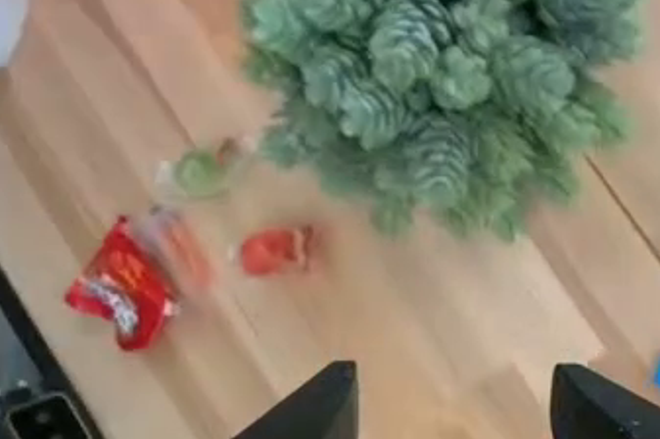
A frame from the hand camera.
the red packet at (x=122, y=291) lateral displacement ... left 189 millimetres
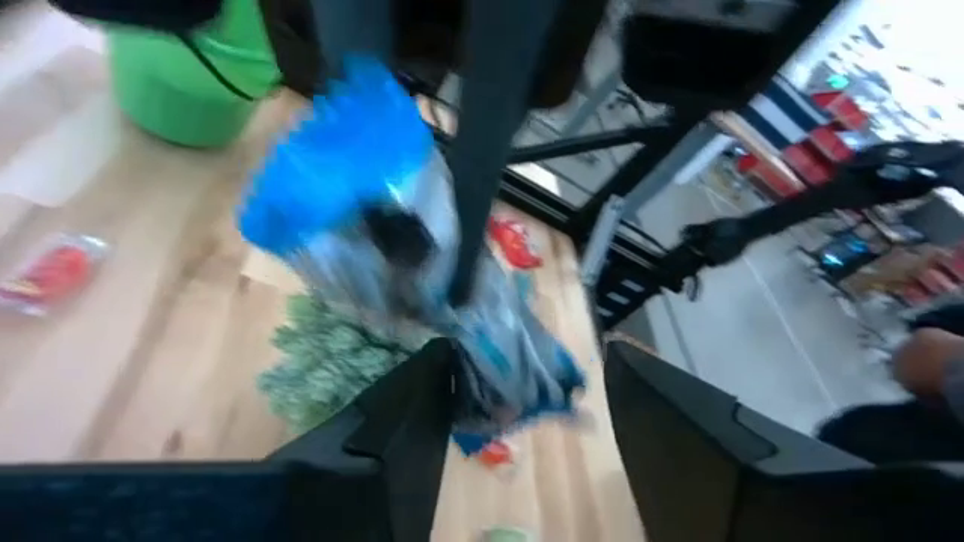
the red packet at (x=51, y=276) lateral displacement ... left 311 millimetres
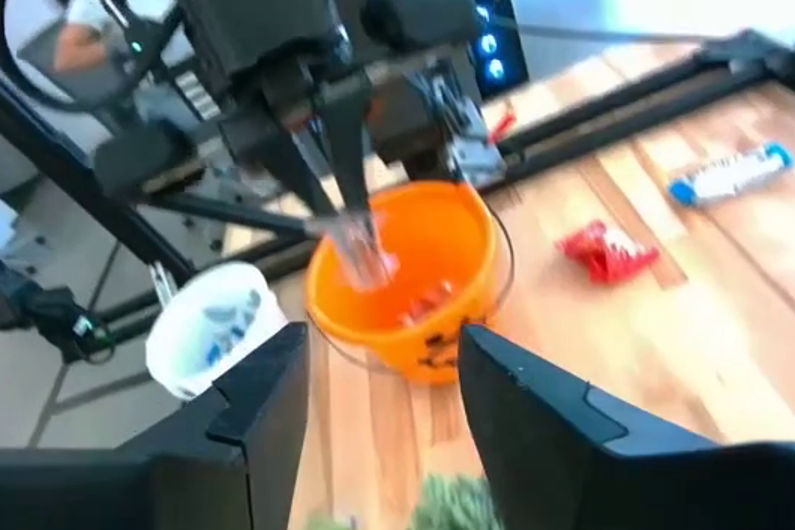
the red packet at (x=600, y=246) lateral displacement ... right 218 millimetres
